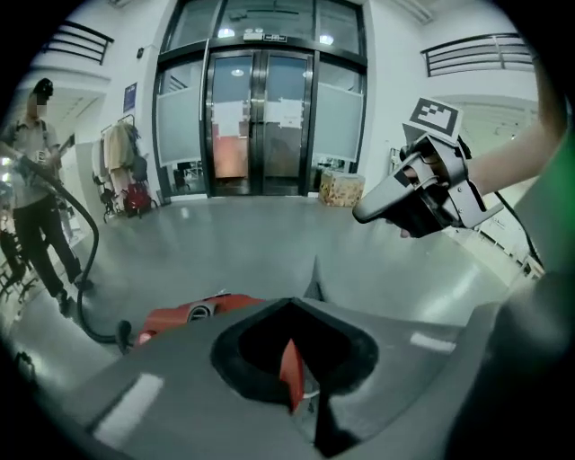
How much distance separates the camera from the box near (342, 190) (feet)? Tell me briefly.

Close to 6.0 feet.

distance camera point (204, 136)
Measure in feet. Tell me briefly.

Roughly 5.0 feet from the viewpoint.

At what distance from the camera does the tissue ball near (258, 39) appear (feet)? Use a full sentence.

This image doesn't seem to have a tissue ball in it.

